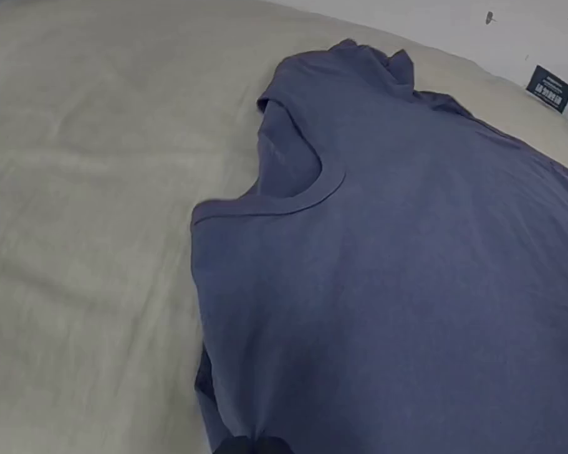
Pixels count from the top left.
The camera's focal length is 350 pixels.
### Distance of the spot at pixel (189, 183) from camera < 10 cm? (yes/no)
No.

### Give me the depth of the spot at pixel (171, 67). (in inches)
15.5 in.

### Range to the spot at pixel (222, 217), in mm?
227 mm.

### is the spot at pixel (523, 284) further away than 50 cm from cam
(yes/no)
No.

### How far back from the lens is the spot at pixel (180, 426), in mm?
137 mm.

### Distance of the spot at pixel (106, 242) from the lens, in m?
0.199 m.

